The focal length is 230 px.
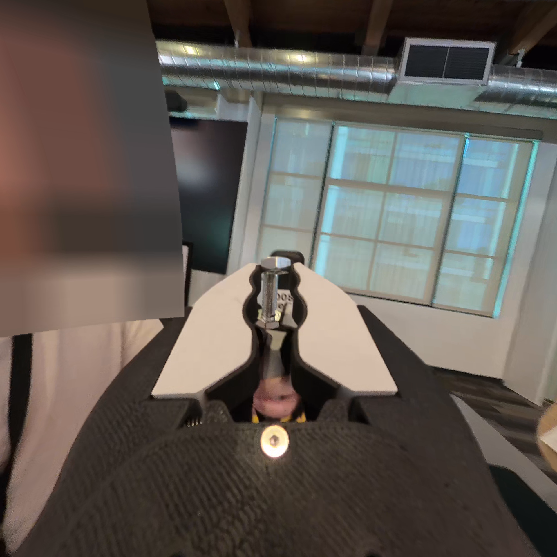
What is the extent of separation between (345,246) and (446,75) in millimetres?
1699

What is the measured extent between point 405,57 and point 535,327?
2932mm

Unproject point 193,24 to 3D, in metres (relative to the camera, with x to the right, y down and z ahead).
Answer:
(-0.904, -2.704, 2.488)

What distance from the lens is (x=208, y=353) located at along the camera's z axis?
2.95 inches

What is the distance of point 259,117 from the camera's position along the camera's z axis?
2773mm

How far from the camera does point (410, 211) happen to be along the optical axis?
2.825 meters

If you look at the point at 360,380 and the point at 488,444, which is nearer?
the point at 360,380

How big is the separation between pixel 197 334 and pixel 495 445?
74.7 centimetres

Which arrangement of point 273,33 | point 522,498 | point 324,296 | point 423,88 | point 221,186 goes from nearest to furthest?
point 324,296, point 522,498, point 221,186, point 423,88, point 273,33

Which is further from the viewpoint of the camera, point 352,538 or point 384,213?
point 384,213

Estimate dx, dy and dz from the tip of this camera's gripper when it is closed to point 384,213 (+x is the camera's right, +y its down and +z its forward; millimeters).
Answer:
(1300, -787, 2715)

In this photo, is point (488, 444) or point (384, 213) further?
point (384, 213)

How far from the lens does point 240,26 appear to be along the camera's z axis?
2199 mm

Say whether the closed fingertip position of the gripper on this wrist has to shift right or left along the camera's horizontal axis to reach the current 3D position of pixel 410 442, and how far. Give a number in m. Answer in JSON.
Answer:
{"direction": "right", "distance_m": 0.032}

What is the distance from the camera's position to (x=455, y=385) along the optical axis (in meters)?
2.509

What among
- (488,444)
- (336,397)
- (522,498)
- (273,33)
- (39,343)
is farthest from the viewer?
(273,33)

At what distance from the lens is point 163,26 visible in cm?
253.6

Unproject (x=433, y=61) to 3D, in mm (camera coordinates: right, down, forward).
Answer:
(1244, -1739, 1872)

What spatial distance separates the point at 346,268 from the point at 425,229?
1038 millimetres

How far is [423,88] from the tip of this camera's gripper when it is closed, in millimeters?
2710

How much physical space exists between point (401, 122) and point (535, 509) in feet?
10.981

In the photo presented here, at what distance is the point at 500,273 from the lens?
2.752m

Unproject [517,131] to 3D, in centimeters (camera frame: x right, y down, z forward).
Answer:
(263.1, -161.1, 256.7)

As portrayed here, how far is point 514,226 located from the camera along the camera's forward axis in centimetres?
269.6

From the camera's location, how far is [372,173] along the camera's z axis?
284.5 centimetres

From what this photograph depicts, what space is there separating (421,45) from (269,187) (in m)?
1.825

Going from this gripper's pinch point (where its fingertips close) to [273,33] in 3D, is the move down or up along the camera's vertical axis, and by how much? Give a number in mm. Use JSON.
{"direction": "up", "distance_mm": 2586}
